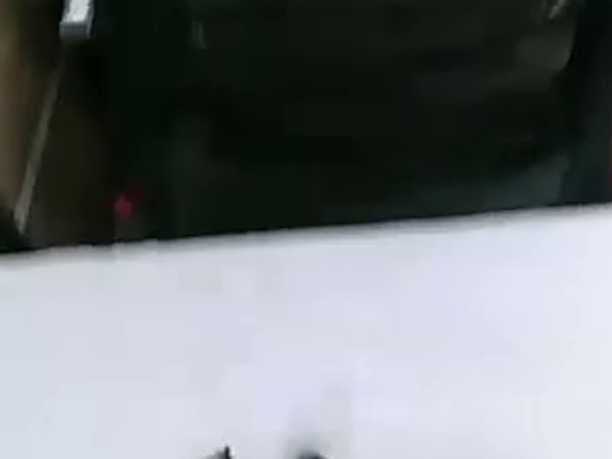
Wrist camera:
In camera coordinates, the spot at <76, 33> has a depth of 82.0 cm.
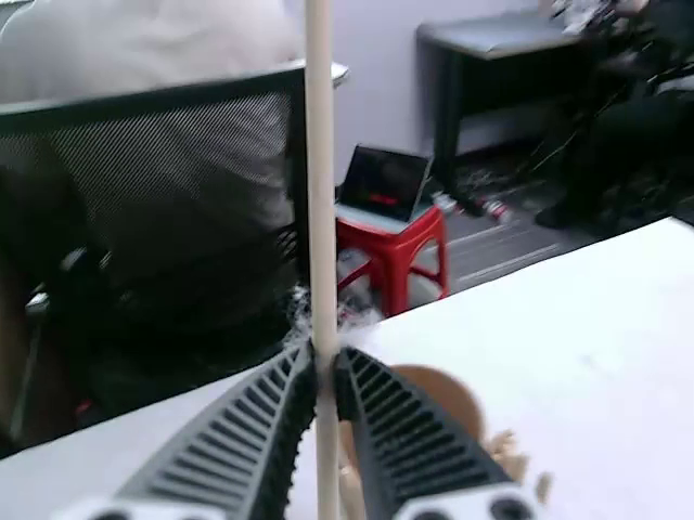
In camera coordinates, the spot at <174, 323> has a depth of 82.2 cm.
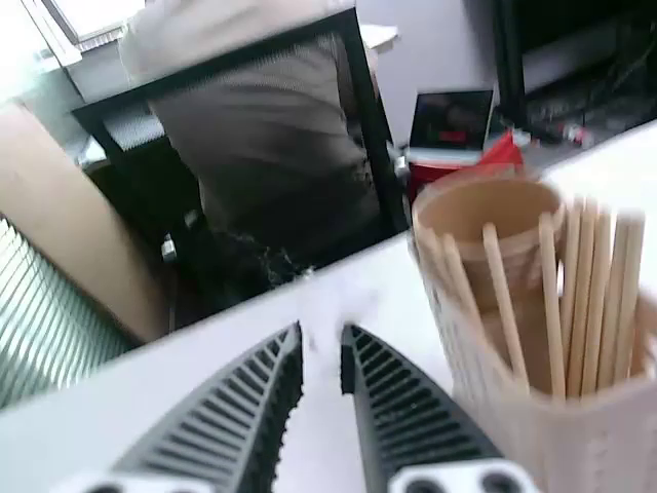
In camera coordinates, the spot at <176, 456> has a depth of 8.2 cm.
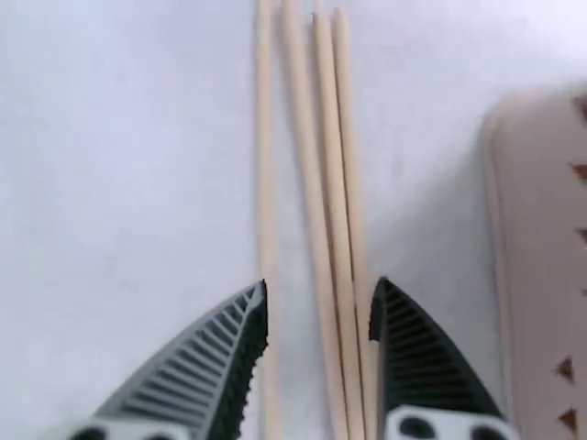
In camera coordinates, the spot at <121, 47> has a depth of 15.4 cm.
